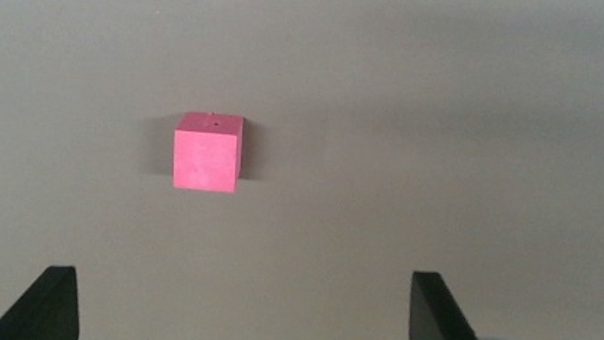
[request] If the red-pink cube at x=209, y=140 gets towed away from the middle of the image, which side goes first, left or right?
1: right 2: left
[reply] 2
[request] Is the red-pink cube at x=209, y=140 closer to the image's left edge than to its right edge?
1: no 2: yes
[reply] 2
